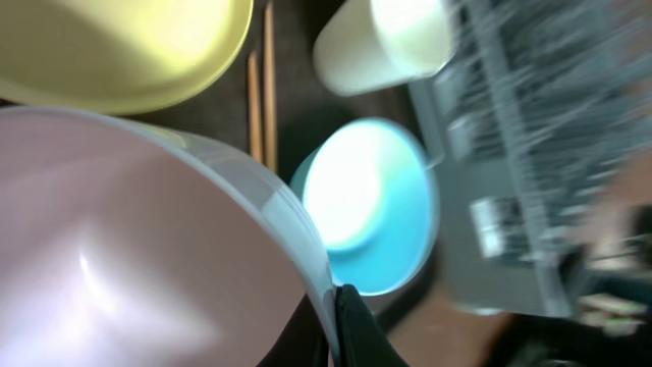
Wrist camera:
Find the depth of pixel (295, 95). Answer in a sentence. Pixel (295, 95) lies at roughly 0.249 m from the camera.
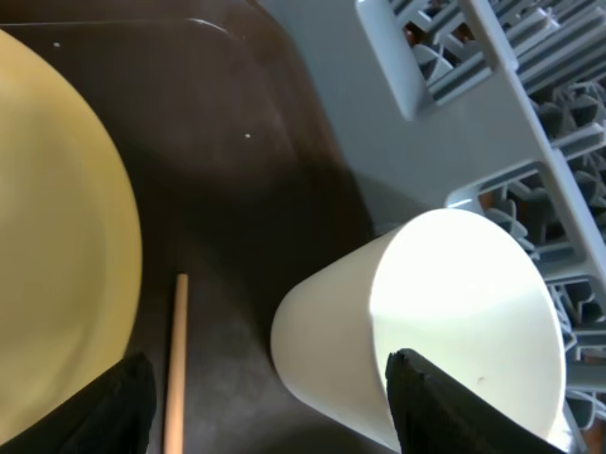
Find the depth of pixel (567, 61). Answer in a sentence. Pixel (567, 61) lies at roughly 0.337 m from the camera.
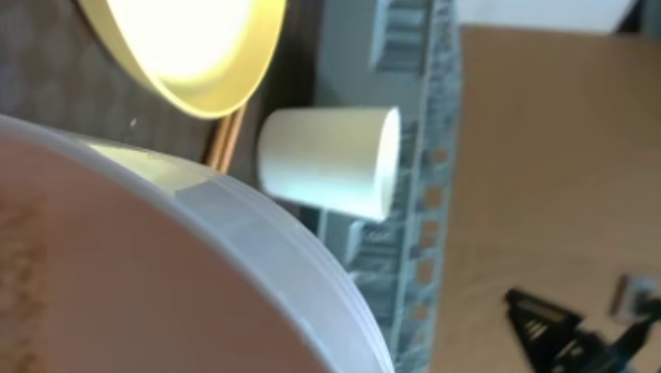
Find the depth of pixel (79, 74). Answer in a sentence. Pixel (79, 74) lies at roughly 0.222 m from the camera.
